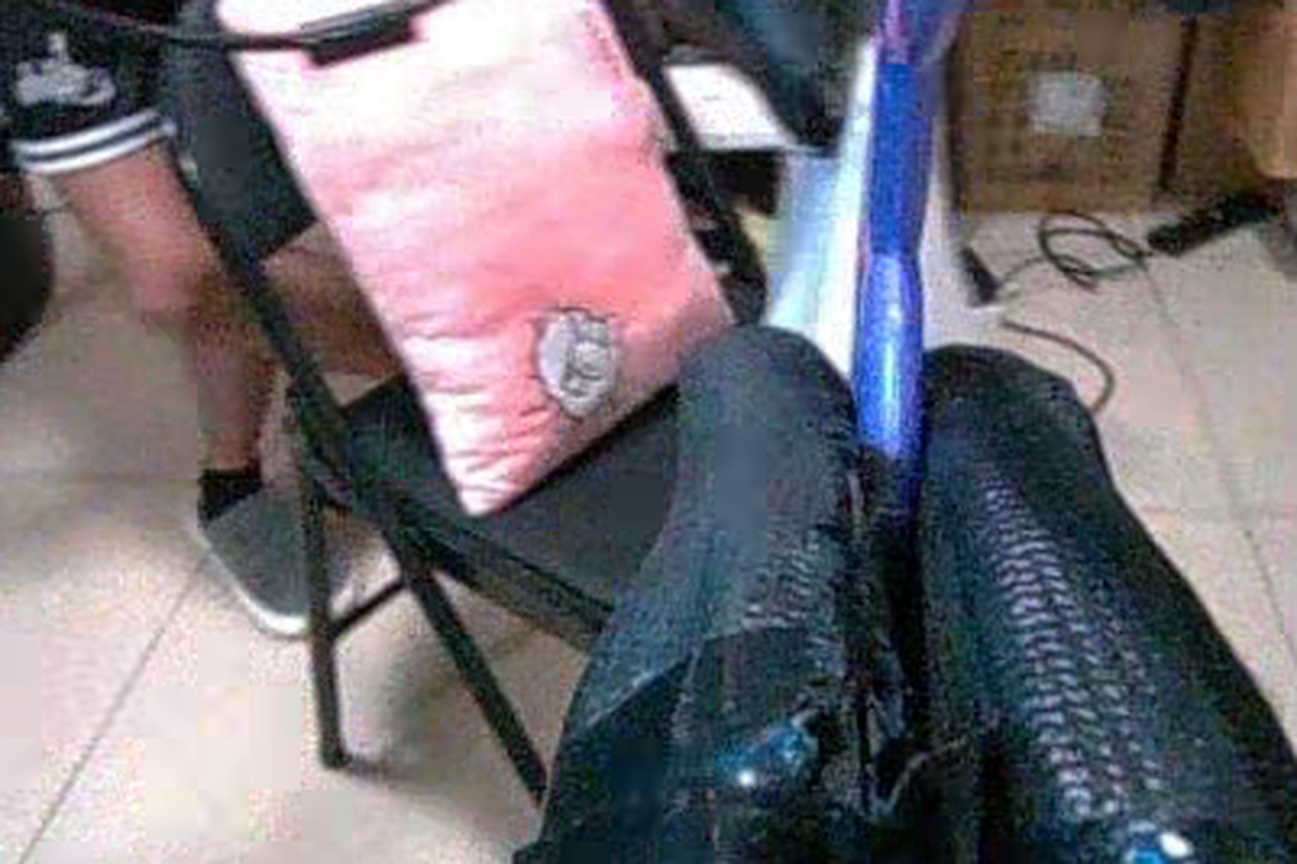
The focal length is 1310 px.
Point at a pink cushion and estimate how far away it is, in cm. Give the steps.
Location: (483, 160)
Endpoints: (346, 257), (651, 100)
Apparent size = sqrt((651 - 346)^2 + (257 - 100)^2) = 343 px
True size: about 23.6 cm
Depth = focal length * true size / apparent size = 1310 * 23.6 / 343 = 90.1 cm
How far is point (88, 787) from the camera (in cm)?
110.3
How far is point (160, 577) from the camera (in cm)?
131.6
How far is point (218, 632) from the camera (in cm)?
125.0
